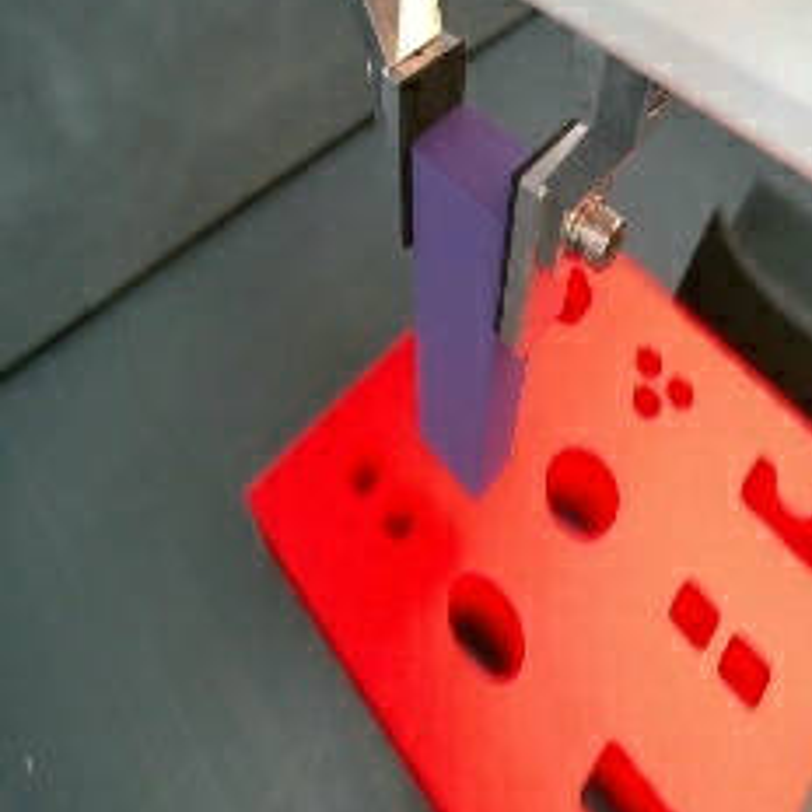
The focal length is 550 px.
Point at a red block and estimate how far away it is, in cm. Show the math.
Location: (523, 649)
Edge pixels: (411, 762), (775, 398)
Span in pixels = sqrt((775 - 411)^2 + (762 - 398)^2) = 515 px
Actual span ≈ 23.0 cm
Distance = focal length * actual span / span in pixels = 550 * 23.0 / 515 = 24.6 cm
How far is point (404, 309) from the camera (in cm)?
36.5
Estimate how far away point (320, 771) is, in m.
0.249
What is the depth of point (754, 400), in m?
0.290
